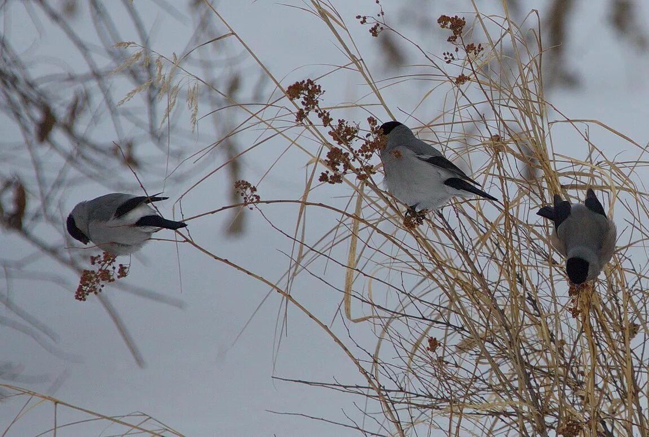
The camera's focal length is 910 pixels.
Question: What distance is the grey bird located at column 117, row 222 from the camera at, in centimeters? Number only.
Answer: 107.5

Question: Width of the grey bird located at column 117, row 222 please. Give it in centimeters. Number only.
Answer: 7.2

